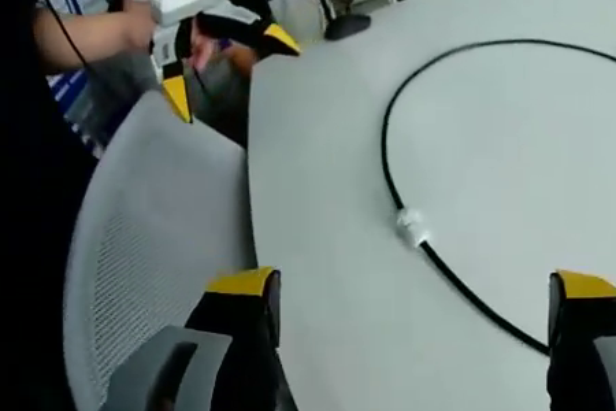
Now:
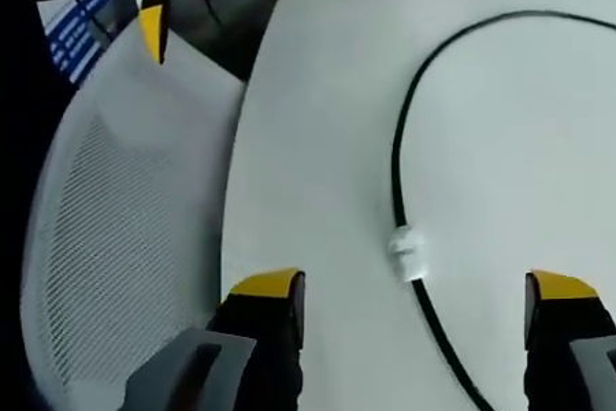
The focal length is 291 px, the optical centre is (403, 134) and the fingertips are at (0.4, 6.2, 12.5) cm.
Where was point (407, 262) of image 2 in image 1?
[413, 231]
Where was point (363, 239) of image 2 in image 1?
[374, 226]
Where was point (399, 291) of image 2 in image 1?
[411, 255]
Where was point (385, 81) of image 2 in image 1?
[360, 127]
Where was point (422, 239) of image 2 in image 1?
[419, 213]
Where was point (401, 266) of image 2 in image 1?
[409, 237]
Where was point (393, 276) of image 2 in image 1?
[404, 245]
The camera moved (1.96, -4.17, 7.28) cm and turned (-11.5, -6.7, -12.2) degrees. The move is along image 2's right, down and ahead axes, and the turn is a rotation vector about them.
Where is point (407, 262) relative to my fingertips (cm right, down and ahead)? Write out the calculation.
Match in image 1: (413, 231)
Lens distortion: small
With the camera's turn undone = (413, 231) rotated by (11.5, 6.7, 12.2) degrees = (432, 174)
Disparity in y = 174 - 262 = -88 px
Pixels from centre = 174 - 134 = 40 px
Depth = (focal length * move down - pixels from centre * move ahead) / disparity = (291 * (-4.17) - 40 * 7.28) / (-88) = (-1213.47 - 291.2) / (-88) = -1504.67 / (-88) = 17.1 cm
Right of the camera ≈ 0.3 cm
Down from the camera ≈ 8.1 cm
From the fingertips = (right, down, depth) - fingertips = (0.3, 8.1, 17.1) - (0.4, 6.2, 12.5) = (-0.1, 1.9, 4.6) cm
Between the fingers? no
